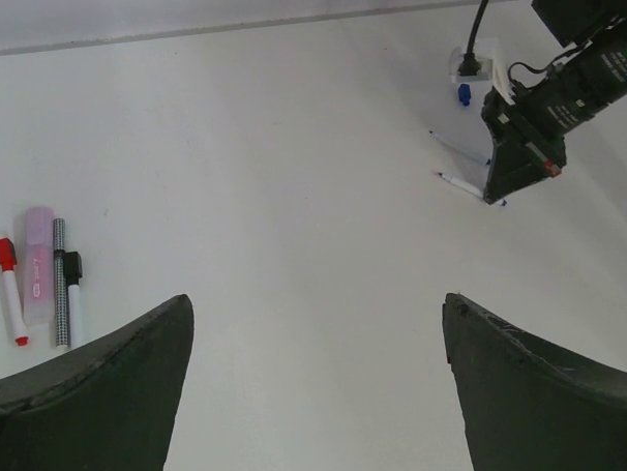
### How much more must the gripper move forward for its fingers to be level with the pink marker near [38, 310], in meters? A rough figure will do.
roughly 0.13 m

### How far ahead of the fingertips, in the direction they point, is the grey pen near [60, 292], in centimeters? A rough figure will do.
roughly 14 cm

